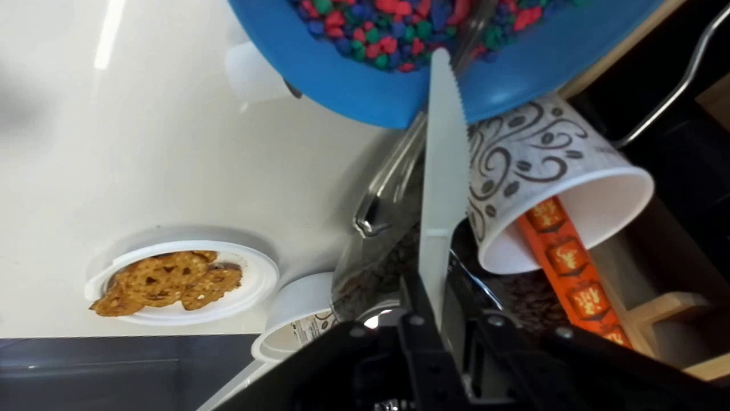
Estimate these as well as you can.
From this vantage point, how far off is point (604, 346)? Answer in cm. 8.6 centimeters from the camera.
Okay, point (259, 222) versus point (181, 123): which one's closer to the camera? Should be point (181, 123).
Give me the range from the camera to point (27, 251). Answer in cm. Roughly 31.3 centimeters.
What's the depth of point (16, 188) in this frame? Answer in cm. Around 26.7 centimeters.
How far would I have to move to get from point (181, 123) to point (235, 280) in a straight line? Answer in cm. About 18.3 centimeters apart.
